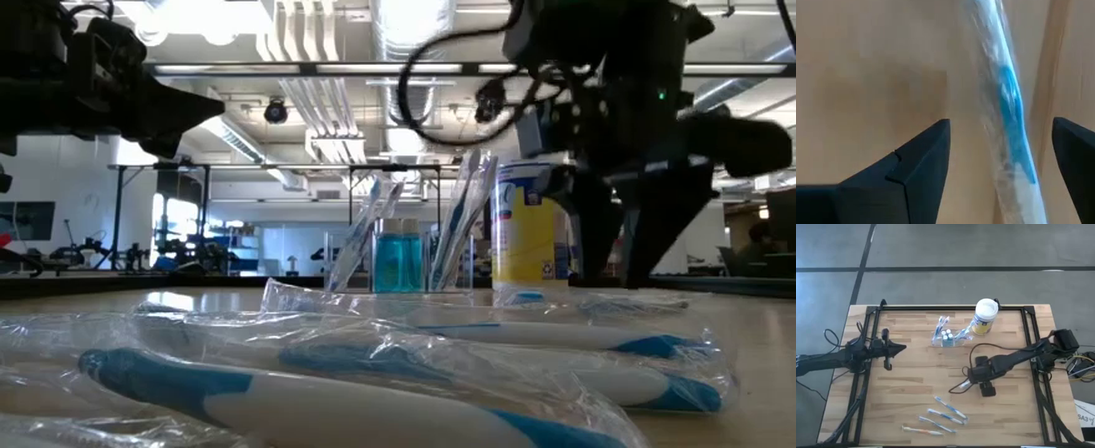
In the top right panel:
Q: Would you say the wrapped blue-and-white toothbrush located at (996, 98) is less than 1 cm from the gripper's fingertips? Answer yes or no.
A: no
